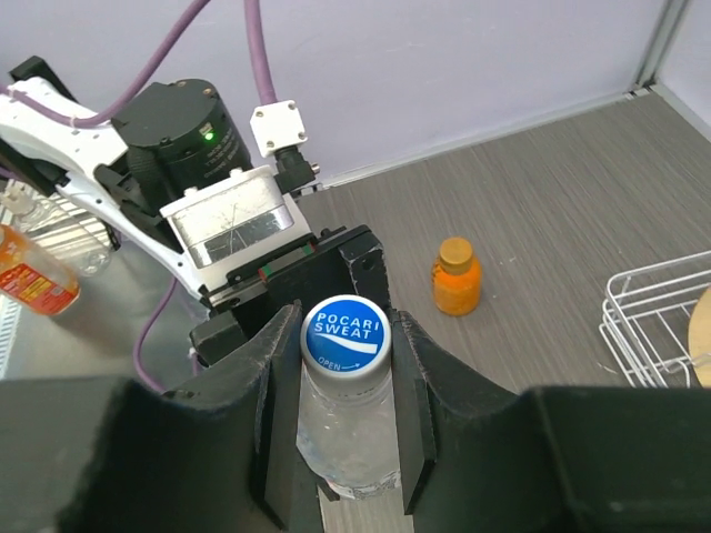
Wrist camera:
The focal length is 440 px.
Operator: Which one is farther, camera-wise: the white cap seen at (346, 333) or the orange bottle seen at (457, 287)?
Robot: orange bottle
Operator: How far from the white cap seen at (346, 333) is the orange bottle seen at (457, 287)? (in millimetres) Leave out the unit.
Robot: 417
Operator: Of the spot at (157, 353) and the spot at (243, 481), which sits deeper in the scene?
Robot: spot at (157, 353)
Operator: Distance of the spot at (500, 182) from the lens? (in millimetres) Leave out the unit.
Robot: 703
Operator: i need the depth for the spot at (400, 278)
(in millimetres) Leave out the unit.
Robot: 641
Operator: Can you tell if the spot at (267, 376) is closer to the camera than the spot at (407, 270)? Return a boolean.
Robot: True
